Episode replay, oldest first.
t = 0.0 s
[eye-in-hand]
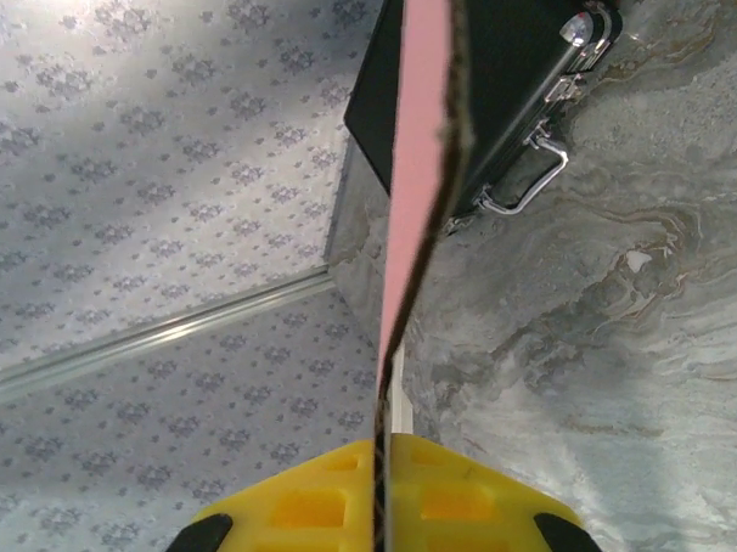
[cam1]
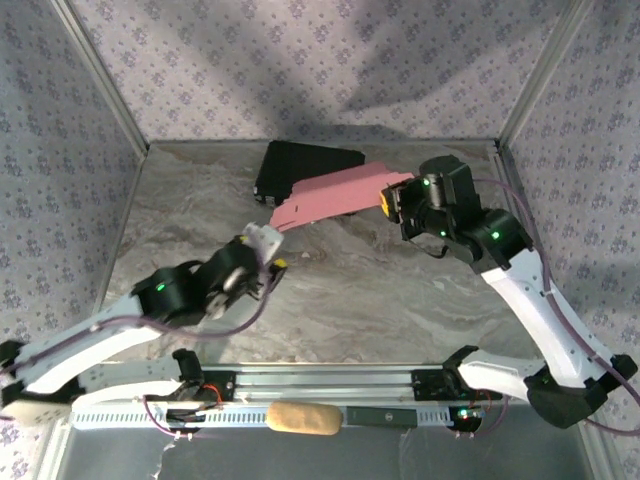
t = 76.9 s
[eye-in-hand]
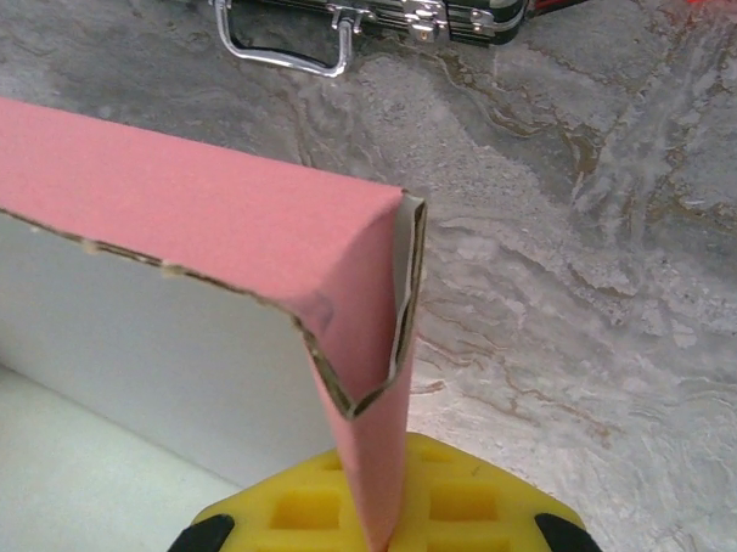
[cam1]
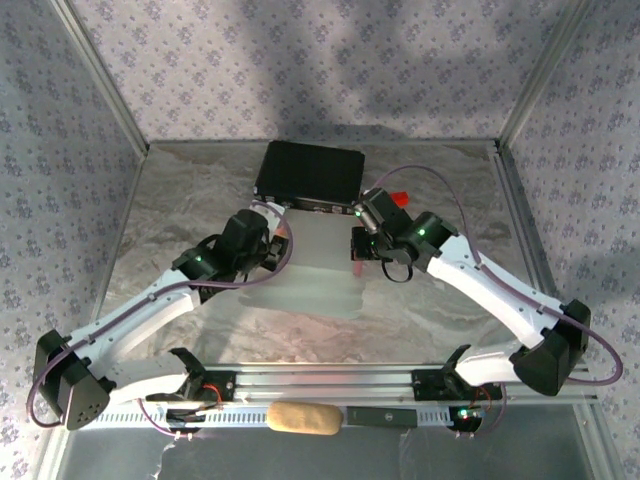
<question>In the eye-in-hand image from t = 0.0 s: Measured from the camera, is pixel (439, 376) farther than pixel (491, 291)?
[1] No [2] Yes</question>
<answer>2</answer>
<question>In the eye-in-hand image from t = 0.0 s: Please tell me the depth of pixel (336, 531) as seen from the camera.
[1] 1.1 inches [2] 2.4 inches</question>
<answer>2</answer>
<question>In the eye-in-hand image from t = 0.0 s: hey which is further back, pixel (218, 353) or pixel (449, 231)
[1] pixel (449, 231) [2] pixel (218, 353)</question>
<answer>2</answer>
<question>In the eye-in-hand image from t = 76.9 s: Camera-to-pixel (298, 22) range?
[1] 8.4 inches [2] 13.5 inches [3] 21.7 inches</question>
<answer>2</answer>
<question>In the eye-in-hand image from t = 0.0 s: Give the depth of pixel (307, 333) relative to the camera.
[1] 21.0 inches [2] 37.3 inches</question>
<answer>2</answer>
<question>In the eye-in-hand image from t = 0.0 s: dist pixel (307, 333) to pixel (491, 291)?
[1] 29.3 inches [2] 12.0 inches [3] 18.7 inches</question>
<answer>3</answer>
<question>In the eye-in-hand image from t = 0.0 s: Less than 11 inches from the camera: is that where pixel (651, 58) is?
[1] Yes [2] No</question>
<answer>2</answer>
